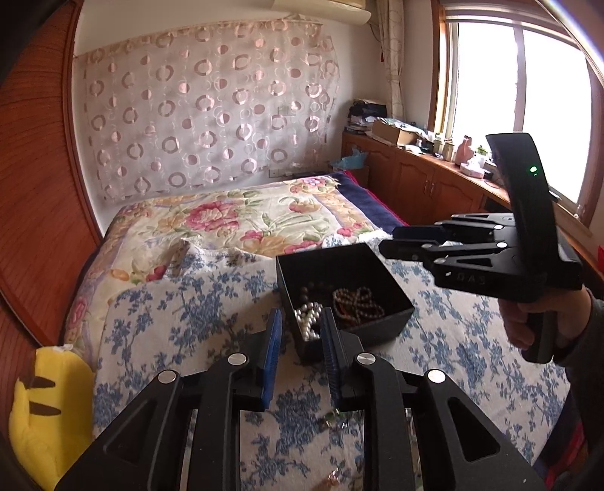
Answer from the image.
From the camera, how far is the spot at (316,367)? Roughly is fine. Say it as you would aloud. -> Twenty-three centimetres
From the camera, how far is the spot at (501,270)? Roughly is fine. Say it as you would aloud. -> Eleven centimetres
From the camera, how far is the spot at (406,397)? Roughly is fine. Say it as you would aloud. -> Six centimetres
From the camera, how far is the spot at (284,60)? Roughly is fine. Say it as you would aloud. -> One hundred forty-four centimetres
From the camera, how far is the spot at (178,135)? Roughly is fine. Say it as you would aloud. -> One hundred fifty-two centimetres
From the camera, how far is the spot at (382,131)? Roughly is fine. Say it as you would aloud. -> One hundred sixty-two centimetres
What's the camera's distance to the spot at (344,76)? Roughly is fine. Say it as you would aloud. -> One hundred sixty-nine centimetres
Let me check the distance from the spot at (344,76) to the spot at (316,367). Roughly is fine. Say it as you would aloud. -> Two hundred thirty-eight centimetres
